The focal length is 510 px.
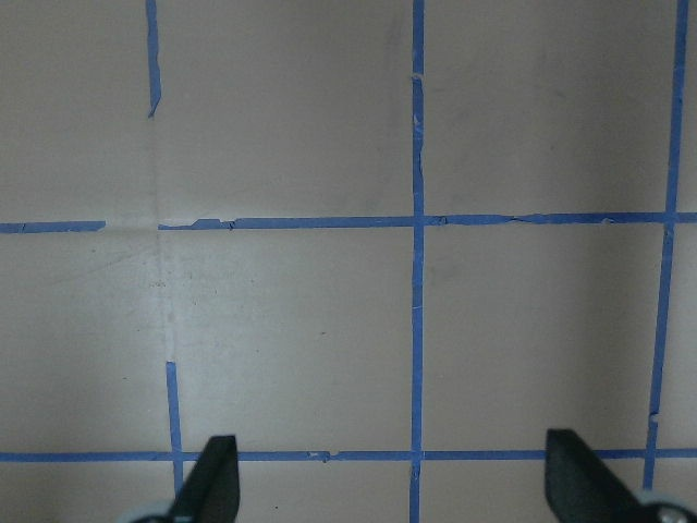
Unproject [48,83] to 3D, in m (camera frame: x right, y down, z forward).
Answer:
(-0.277, -0.165, 0.463)

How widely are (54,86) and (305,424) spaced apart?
1.309 ft

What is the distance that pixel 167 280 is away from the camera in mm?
490

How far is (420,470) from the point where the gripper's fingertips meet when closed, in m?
0.392

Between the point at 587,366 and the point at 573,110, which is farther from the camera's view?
the point at 587,366

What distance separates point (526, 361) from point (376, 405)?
6.08 inches

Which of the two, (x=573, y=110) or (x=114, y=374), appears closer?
(x=573, y=110)

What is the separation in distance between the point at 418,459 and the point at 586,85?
0.391m

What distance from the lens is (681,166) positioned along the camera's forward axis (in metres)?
0.464

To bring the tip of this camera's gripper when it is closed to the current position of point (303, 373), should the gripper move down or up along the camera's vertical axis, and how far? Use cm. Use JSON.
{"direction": "down", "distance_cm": 5.1}

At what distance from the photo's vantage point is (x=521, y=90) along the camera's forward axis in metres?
0.456

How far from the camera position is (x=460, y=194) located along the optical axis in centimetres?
47.2

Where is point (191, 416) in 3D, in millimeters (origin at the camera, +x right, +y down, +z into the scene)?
(-160, 155, 510)

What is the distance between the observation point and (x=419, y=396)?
50.4 centimetres

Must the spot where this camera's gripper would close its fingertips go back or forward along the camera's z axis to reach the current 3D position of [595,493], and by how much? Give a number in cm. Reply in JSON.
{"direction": "back", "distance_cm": 4.5}

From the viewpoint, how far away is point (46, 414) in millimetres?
512

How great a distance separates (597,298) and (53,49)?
557 mm

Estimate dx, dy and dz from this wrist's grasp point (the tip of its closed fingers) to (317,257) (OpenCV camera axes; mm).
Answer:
(-43, -63, 323)

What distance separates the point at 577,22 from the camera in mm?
446

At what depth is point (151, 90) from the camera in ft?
1.518

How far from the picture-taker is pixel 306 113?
0.463 metres

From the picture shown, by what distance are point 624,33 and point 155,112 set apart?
42.8 centimetres

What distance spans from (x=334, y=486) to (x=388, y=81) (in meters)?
0.402

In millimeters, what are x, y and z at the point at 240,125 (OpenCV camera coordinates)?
(-101, -126, 466)

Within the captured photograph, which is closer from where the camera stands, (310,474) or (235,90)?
(235,90)
